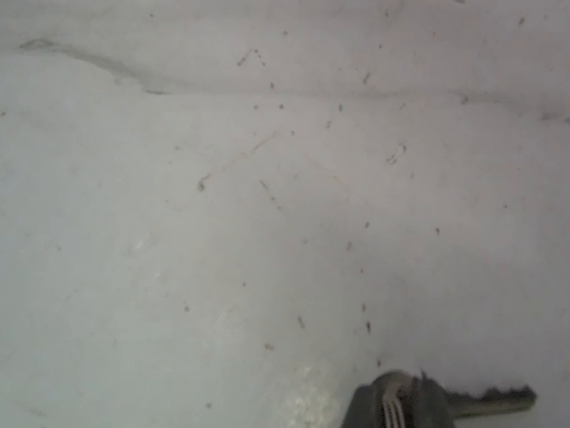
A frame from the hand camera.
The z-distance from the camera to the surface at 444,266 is 99 mm.
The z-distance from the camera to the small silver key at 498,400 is 95 mm.
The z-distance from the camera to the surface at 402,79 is 102 mm.
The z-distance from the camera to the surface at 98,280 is 133 mm.
